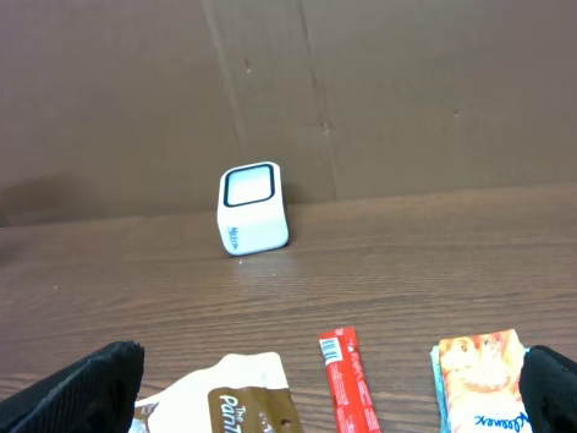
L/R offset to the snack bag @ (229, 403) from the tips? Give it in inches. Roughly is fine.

Left: 3 in

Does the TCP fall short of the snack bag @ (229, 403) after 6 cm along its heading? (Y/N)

Y

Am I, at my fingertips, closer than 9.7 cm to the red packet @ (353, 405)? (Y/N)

N

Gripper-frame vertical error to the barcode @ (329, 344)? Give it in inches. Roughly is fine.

Down: 7 in

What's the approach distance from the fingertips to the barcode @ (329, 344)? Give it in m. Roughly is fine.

0.19 m

